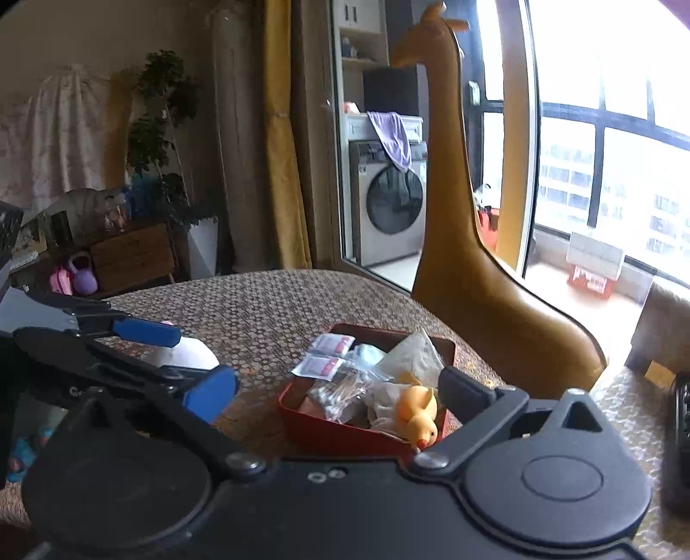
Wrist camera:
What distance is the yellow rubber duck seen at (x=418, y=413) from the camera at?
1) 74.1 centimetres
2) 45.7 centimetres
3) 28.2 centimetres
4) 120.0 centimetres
3) 28.2 centimetres
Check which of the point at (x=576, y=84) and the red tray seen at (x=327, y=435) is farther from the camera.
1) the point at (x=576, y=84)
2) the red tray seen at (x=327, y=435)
1) the point at (x=576, y=84)
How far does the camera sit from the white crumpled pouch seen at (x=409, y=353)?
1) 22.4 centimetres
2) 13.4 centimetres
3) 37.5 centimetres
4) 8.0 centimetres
3) 37.5 centimetres
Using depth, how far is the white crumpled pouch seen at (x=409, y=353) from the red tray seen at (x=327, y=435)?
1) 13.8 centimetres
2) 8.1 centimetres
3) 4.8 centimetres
1) 13.8 centimetres
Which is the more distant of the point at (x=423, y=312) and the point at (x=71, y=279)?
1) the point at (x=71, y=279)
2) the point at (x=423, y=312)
1) the point at (x=71, y=279)
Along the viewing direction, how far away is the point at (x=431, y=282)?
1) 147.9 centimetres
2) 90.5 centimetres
2) 90.5 centimetres
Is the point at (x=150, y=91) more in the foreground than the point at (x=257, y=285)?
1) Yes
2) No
2) No
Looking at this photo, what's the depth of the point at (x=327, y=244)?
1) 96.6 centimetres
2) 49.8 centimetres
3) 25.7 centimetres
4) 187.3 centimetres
4) 187.3 centimetres
